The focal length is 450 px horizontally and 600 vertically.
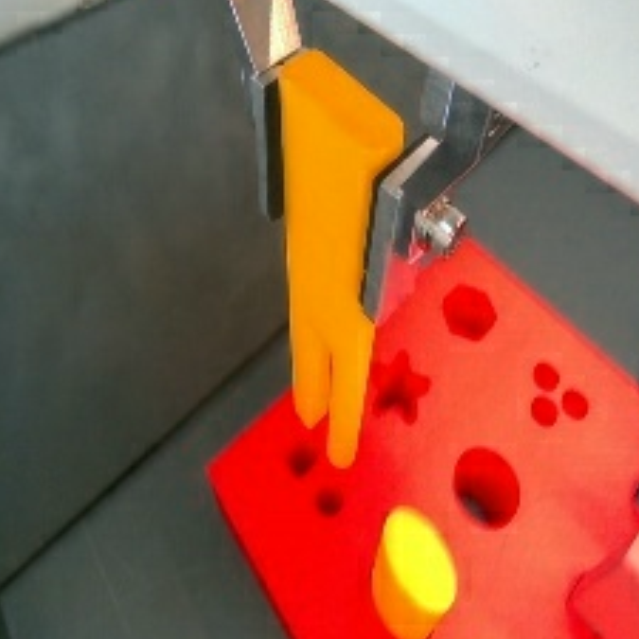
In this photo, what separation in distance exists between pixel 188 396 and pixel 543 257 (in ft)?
1.046

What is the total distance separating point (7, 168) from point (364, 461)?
0.251 m

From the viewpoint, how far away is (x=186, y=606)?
0.263 meters

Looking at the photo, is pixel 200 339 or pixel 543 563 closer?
pixel 543 563

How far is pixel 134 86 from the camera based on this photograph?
0.297m

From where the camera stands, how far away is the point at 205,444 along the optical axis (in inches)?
12.39

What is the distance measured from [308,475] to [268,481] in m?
0.023

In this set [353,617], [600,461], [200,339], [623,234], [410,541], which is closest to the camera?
[410,541]

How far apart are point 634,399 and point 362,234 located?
0.240 metres

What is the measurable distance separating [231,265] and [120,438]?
0.396 feet

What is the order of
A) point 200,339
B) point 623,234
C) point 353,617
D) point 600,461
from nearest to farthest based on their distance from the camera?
point 353,617 < point 600,461 < point 200,339 < point 623,234

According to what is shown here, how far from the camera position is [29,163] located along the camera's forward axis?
0.874 feet

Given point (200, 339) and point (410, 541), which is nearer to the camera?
point (410, 541)

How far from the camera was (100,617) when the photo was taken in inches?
10.20

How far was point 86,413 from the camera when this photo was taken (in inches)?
11.23

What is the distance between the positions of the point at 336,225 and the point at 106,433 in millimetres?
230

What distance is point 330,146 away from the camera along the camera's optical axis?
0.386 feet

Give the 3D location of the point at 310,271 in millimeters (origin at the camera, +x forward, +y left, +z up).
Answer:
(160, 3, 13)

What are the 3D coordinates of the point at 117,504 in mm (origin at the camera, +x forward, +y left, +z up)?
(293, 137, -94)

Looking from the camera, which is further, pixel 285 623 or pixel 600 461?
pixel 600 461

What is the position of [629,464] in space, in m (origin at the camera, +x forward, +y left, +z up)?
(0.255, -0.176, -0.062)

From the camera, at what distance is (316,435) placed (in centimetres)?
27.0

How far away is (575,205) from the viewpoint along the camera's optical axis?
1.435ft
